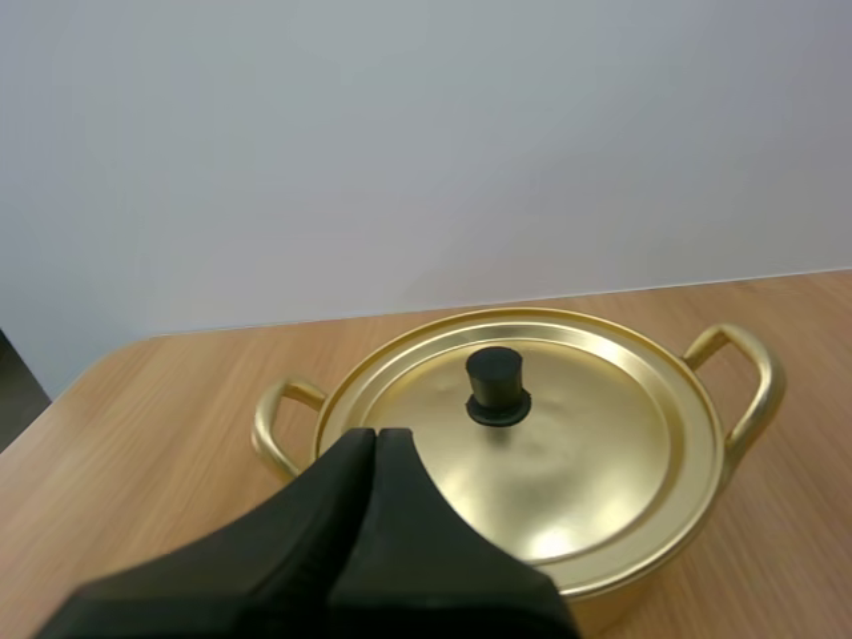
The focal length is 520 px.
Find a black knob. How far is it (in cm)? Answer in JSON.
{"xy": [499, 384], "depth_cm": 20.7}
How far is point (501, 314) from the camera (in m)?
0.289
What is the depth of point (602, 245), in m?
0.407
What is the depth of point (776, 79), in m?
0.337
